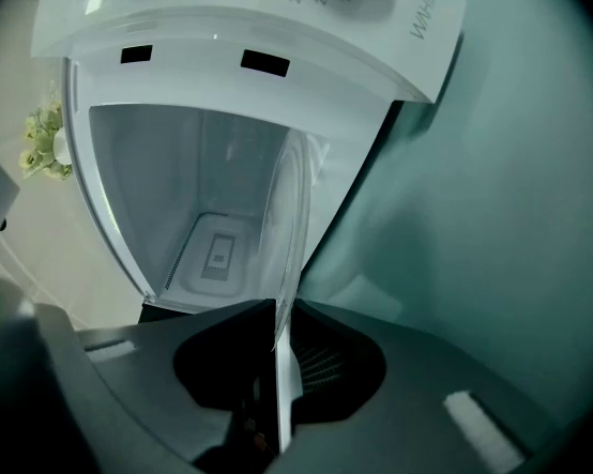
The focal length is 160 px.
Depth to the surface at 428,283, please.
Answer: 6.9 cm
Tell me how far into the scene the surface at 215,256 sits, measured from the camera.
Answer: 34.0 cm
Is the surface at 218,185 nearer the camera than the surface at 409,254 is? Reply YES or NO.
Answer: NO
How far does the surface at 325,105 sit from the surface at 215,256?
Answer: 35.4 cm
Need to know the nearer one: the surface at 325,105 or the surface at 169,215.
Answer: the surface at 325,105
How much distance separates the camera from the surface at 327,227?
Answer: 14.1 cm
